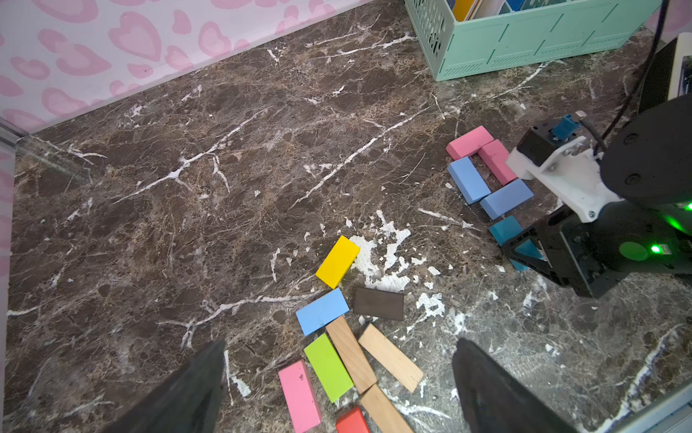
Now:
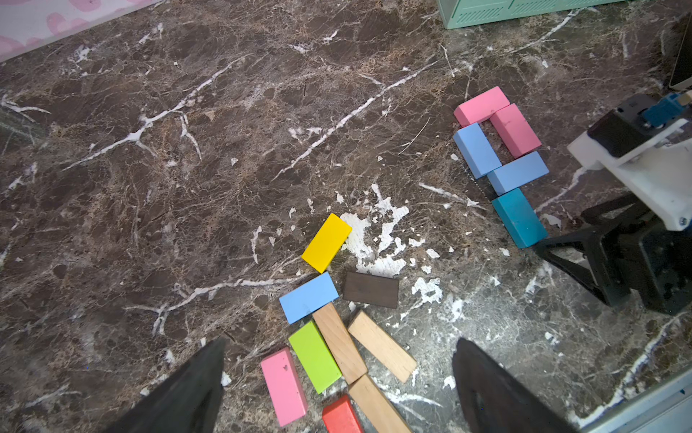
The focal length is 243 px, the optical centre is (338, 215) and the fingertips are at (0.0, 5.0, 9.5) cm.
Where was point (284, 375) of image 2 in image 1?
[300, 384]
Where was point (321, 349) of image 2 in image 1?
[334, 359]
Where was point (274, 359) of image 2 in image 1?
[290, 370]
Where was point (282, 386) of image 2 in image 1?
[297, 395]
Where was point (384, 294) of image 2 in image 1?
[390, 307]
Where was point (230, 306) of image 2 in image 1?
[251, 320]
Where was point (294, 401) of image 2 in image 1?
[309, 410]
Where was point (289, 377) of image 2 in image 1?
[304, 386]
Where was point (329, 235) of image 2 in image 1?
[339, 255]
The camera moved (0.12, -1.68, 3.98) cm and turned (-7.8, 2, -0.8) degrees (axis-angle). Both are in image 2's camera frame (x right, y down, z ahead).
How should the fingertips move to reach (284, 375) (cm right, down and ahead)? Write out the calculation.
In image 1: (300, 384)
Lens distortion: small
Without the rotation = (300, 384) rotated by (7.8, -2, 0.8) degrees = (293, 339)
Disparity in y = 339 - 375 = -36 px
Pixels from centre = 339 - 215 = 124 px
Depth = (focal length · move down - pixels from centre · move ahead) / disparity = (243 · (-1.68) - 124 · 3.98) / (-36) = (-408.24 - 493.52) / (-36) = -901.76 / (-36) = 25.0 cm
Right of the camera ≈ -5.6 cm
Down from the camera ≈ 15.4 cm
From the fingertips = (right, down, depth) - fingertips = (-5.6, 15.4, 25.0) - (0.0, 5.0, 9.5) = (-5.6, 10.4, 15.5) cm
Between the fingers? no
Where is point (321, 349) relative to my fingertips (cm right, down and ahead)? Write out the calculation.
In image 1: (334, 359)
Lens distortion: small
Without the rotation = (334, 359) rotated by (7.8, -2, 0.8) degrees = (324, 317)
Disparity in y = 317 - 349 = -32 px
Pixels from centre = 317 - 215 = 102 px
Depth = (focal length · move down - pixels from centre · move ahead) / disparity = (243 · (-1.68) - 102 · 3.98) / (-32) = (-408.24 - 405.96) / (-32) = -814.2 / (-32) = 25.4 cm
Right of the camera ≈ -1.8 cm
Down from the camera ≈ 13.1 cm
From the fingertips = (right, down, depth) - fingertips = (-1.8, 13.1, 25.4) - (0.0, 5.0, 9.5) = (-1.8, 8.1, 15.9) cm
Between the fingers? no
